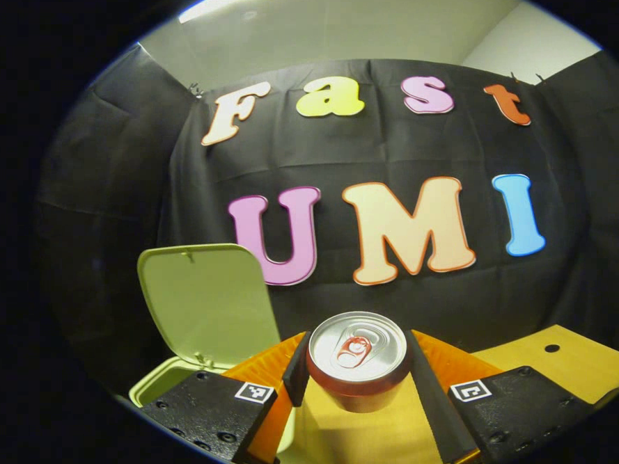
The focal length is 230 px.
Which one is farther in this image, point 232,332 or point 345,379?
point 232,332

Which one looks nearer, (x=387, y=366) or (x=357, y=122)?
(x=387, y=366)

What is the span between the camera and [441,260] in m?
0.501

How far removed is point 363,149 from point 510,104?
2.127ft

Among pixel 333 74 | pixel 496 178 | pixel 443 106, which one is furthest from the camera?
pixel 333 74

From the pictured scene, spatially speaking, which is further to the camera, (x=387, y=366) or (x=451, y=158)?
(x=451, y=158)

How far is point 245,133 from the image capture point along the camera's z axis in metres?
0.689

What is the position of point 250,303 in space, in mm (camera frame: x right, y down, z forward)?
(-73, 93, 244)

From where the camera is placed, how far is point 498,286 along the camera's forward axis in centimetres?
44.2

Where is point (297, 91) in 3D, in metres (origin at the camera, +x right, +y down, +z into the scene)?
(-0.080, -0.578, 0.667)

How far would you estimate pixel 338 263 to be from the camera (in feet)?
1.900

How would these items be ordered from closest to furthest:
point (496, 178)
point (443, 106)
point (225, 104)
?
1. point (496, 178)
2. point (443, 106)
3. point (225, 104)

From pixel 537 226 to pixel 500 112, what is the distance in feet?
1.595

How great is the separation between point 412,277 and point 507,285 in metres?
0.309

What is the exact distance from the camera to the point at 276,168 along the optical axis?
0.639m

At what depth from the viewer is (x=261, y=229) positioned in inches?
25.40

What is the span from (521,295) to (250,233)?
0.861 metres

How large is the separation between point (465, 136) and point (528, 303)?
647 millimetres

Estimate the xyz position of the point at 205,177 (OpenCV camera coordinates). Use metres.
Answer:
(-0.386, -0.215, 0.720)

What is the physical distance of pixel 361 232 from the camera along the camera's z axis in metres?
0.562

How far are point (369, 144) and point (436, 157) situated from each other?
0.203 m

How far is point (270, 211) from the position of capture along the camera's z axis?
2.089 feet

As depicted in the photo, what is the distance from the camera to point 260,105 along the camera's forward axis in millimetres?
694
